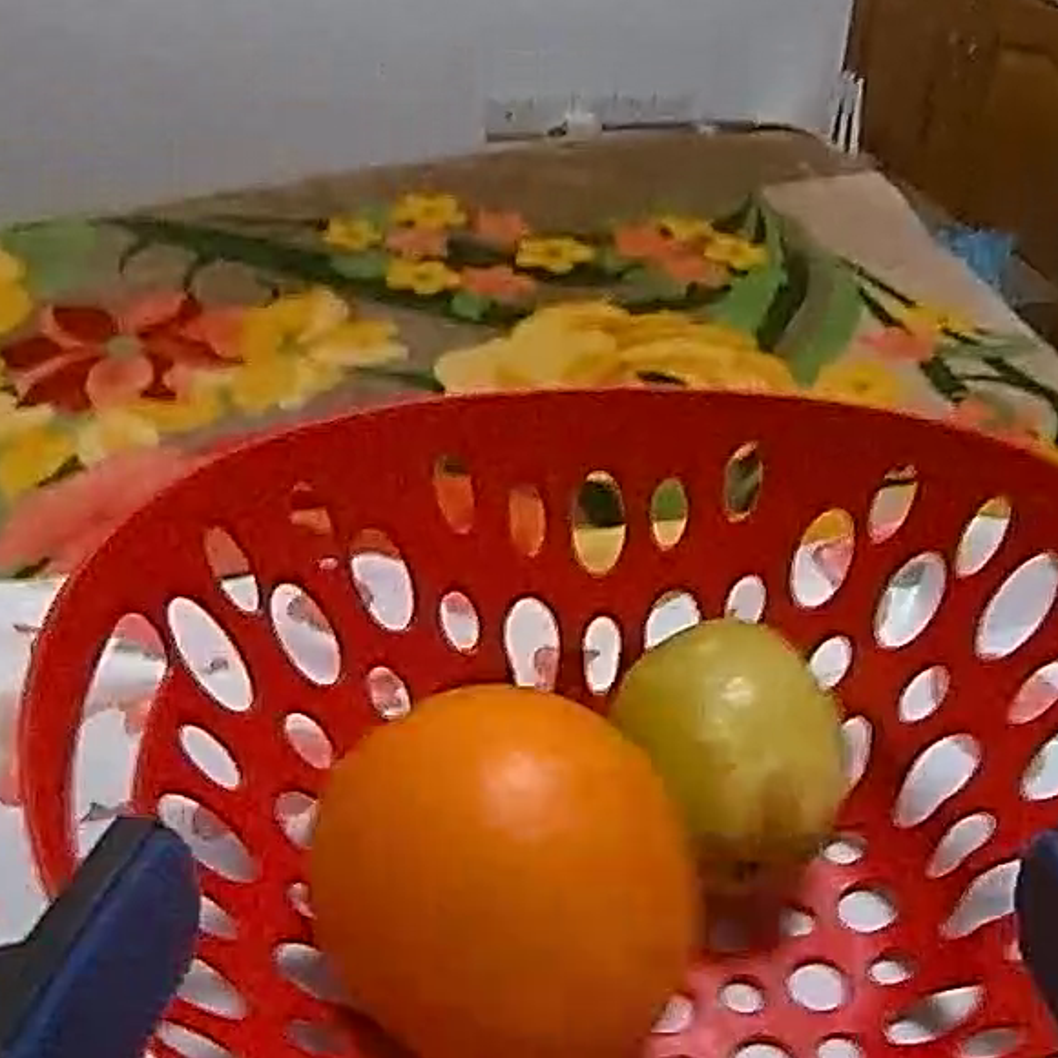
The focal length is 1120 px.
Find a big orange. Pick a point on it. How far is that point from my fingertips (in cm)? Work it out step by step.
Where the fingertips would meet: at (612, 813), depth: about 13.1 cm
Big orange: at (506, 903), depth: about 18.9 cm
Forward = object depth - fingertip depth = 18.9 - 13.1 = 5.8 cm
Right of the fingertips: about -1.9 cm
Down from the fingertips: about 3.3 cm
Straight-line distance = sqrt(forward^2 + right^2 + down^2) = sqrt(5.8^2 + (-1.9)^2 + 3.3^2) = 6.9 cm
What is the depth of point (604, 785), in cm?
20.9
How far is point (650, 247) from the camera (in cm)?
120.4
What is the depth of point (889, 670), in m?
0.29
